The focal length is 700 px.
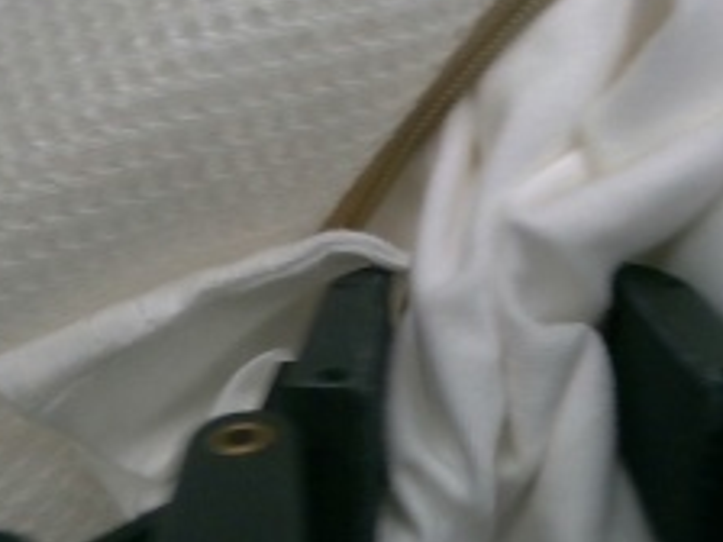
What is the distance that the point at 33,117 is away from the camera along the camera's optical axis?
0.12 meters

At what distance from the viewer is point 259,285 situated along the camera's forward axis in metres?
0.10

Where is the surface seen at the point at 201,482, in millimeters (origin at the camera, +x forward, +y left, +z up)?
(66, 15, -20)

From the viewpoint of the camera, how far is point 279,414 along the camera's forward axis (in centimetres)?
7.5

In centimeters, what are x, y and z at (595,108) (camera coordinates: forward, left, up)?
(9.0, -3.1, 2.1)

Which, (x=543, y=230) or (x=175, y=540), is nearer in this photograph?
(x=175, y=540)

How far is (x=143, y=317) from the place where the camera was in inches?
3.71

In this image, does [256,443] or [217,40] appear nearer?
[256,443]

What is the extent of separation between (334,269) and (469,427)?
3.0cm

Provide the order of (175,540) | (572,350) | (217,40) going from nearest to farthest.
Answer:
(175,540) < (572,350) < (217,40)

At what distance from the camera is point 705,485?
67 millimetres

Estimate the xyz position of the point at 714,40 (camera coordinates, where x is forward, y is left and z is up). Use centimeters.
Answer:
(8.7, -4.6, 3.0)

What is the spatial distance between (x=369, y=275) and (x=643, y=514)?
4.5 cm

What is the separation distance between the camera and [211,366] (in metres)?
0.10

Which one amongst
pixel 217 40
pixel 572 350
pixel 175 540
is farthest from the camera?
pixel 217 40

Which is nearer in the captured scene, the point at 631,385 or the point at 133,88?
the point at 631,385

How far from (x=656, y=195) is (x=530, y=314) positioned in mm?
21

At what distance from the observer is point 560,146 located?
91 millimetres

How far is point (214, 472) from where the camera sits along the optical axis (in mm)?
67

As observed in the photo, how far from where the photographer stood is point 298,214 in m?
0.10

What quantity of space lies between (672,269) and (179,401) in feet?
0.23

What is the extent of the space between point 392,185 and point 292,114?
0.080 ft
